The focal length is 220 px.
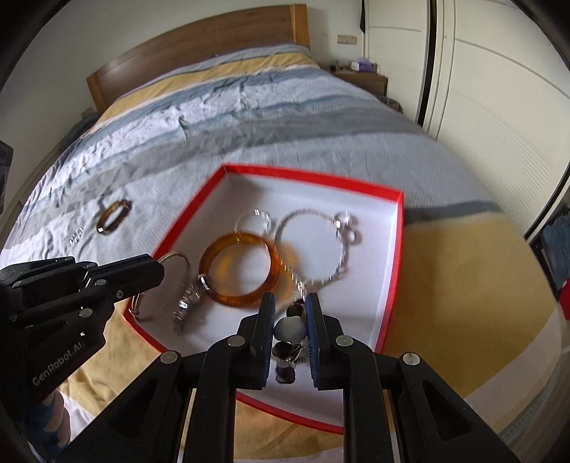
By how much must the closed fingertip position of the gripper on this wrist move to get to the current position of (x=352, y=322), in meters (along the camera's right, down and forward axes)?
(0.049, 0.027, 0.034)

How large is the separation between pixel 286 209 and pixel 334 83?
645mm

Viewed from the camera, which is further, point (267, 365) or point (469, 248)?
point (469, 248)

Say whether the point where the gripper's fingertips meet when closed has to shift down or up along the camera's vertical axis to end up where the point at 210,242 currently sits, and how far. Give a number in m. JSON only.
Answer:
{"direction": "up", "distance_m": 0.037}

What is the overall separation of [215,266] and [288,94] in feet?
1.86

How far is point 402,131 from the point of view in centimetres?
34.2

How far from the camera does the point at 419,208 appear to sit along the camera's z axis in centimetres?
22.2

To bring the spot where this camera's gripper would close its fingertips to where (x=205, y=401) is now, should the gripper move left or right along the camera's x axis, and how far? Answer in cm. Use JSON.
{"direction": "left", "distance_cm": 2.5}

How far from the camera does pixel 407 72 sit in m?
0.92

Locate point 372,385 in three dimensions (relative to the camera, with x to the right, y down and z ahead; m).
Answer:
(0.025, 0.044, 0.054)

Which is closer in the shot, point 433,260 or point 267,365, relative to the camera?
point 267,365

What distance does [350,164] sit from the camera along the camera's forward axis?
0.28 metres

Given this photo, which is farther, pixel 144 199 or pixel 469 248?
pixel 144 199

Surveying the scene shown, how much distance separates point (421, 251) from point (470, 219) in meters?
0.11

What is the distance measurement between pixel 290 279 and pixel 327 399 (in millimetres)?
107

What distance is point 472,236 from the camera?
7.58 inches

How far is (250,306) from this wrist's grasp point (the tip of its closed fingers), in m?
0.07

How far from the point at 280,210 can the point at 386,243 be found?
116 millimetres

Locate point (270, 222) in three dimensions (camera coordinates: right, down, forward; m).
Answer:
(-0.021, -0.022, 0.230)

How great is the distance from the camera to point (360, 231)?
0.21 m

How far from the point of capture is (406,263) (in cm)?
18.3

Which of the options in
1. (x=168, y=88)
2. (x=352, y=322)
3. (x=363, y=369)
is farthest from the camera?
(x=168, y=88)

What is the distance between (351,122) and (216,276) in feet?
1.20

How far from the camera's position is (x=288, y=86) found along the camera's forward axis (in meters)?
0.61

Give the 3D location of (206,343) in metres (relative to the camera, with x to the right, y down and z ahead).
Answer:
(-0.072, 0.086, 0.165)

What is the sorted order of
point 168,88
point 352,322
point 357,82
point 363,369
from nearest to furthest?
point 363,369 < point 352,322 < point 168,88 < point 357,82

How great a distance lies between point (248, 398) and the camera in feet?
0.37
